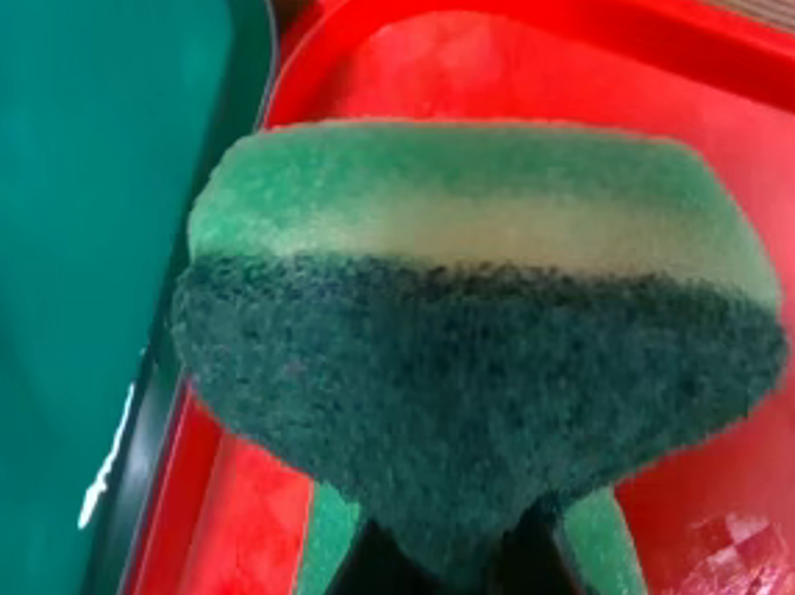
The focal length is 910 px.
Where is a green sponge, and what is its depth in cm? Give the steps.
Location: (479, 293)
Opposite edges: (178, 343), (725, 424)
Apparent span = √((725 − 178)² + (424 − 343)²) = 553 px
Actual span ≈ 4.8 cm
Distance from the camera = focal length × actual span ÷ apparent span = 910 × 4.8 ÷ 553 = 7.9 cm
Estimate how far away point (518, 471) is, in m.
0.08
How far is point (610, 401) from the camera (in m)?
0.08
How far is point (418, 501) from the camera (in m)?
0.08
